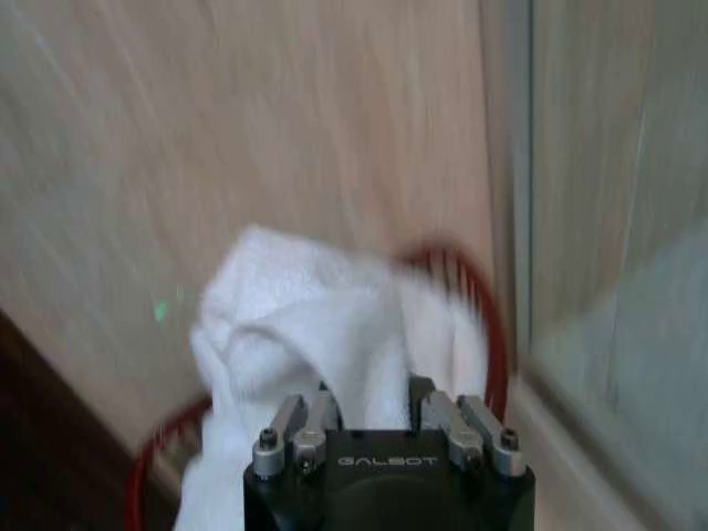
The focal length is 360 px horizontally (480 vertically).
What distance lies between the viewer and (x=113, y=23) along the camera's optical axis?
0.250m

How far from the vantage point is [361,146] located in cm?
35.1

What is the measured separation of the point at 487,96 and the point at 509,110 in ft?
0.106

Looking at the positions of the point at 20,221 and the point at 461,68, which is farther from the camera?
the point at 461,68

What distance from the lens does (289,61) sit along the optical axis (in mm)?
300

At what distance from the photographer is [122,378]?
340mm

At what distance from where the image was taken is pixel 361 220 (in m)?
0.380

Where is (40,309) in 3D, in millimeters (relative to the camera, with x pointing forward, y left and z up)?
(294, 264, -22)

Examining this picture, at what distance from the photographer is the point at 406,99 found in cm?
35.0

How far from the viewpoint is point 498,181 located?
0.424 m

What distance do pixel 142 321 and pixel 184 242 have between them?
7.1cm

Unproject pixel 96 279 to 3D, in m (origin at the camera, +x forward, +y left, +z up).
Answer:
(0.305, 0.225, -0.004)

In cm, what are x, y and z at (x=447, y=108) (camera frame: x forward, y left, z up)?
(36.9, -9.2, 12.7)

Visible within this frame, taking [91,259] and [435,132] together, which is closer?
[91,259]

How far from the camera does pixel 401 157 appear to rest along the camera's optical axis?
0.371 metres

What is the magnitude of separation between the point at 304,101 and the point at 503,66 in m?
0.209

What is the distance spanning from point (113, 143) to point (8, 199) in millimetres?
80

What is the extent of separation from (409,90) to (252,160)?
0.158 meters

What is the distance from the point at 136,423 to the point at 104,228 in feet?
0.515

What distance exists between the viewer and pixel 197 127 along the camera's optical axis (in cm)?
29.3

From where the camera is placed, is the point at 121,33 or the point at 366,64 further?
the point at 366,64
